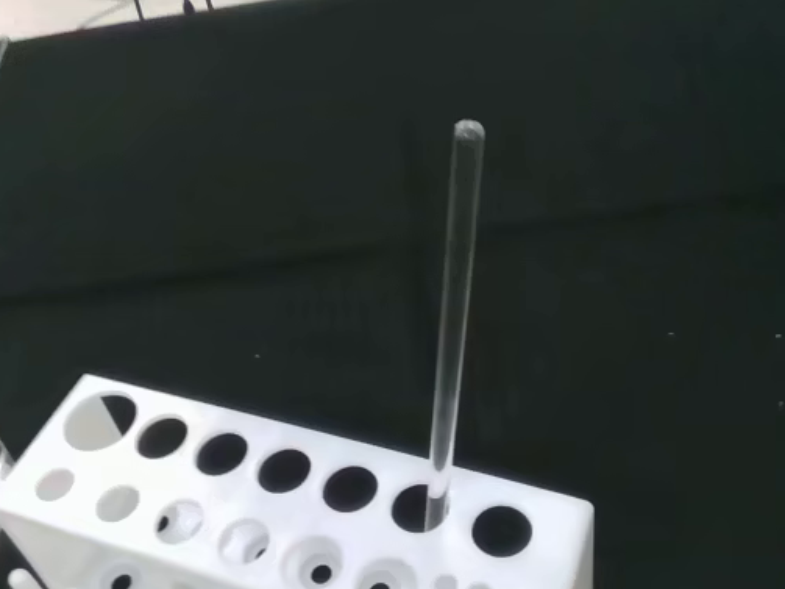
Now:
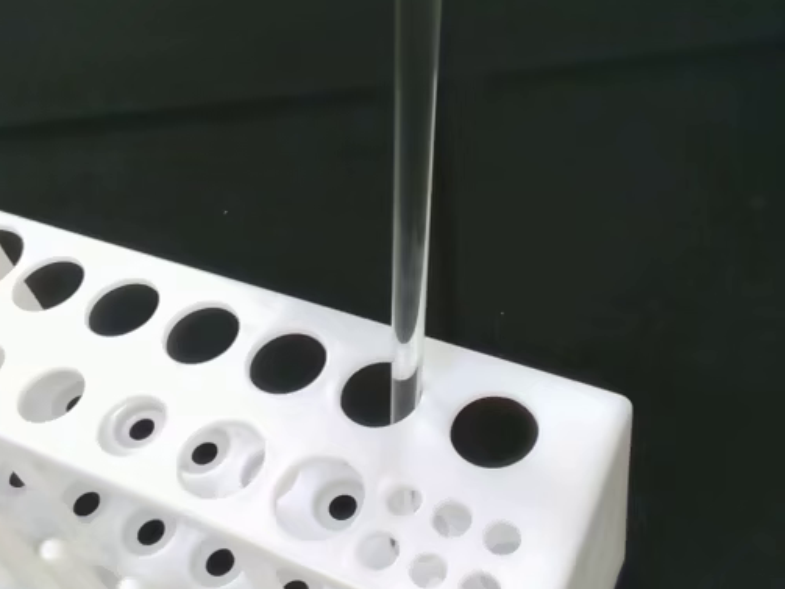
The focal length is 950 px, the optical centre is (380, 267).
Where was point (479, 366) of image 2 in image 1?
[488, 484]
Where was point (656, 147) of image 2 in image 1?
[595, 288]
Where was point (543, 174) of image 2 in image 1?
[510, 313]
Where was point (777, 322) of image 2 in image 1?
[695, 428]
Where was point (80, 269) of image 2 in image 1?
[183, 423]
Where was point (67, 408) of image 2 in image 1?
[187, 531]
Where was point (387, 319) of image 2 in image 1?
[399, 439]
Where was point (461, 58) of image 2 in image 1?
[436, 216]
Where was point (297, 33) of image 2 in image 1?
[300, 197]
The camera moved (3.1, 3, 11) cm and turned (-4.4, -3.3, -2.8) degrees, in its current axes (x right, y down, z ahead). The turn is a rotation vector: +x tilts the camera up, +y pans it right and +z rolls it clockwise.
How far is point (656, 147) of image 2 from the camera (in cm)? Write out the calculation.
Same point in image 1: (595, 288)
Lens distortion: small
With the camera's turn undone = (595, 288) rotated by (4.4, 3.3, 2.8) degrees = (654, 227)
Disparity in y = 227 − 147 = 80 px
Pixels from centre = 227 − 267 = -40 px
Depth = (focal length × move down − pixels from centre × move ahead) / disparity = (950 × 3 − (-40) × 11) / 80 = (2850 − (-440)) / 80 = 3290 / 80 = 41.1 cm
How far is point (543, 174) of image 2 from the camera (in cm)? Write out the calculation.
Same point in image 1: (510, 313)
Lens distortion: small
With the camera's turn undone = (510, 313) rotated by (4.4, 3.3, 2.8) degrees = (565, 248)
Disparity in y = 248 − 174 = 74 px
Pixels from centre = 248 − 267 = -19 px
Depth = (focal length × move down − pixels from centre × move ahead) / disparity = (950 × 3 − (-19) × 11) / 74 = (2850 − (-209)) / 74 = 3059 / 74 = 41.3 cm
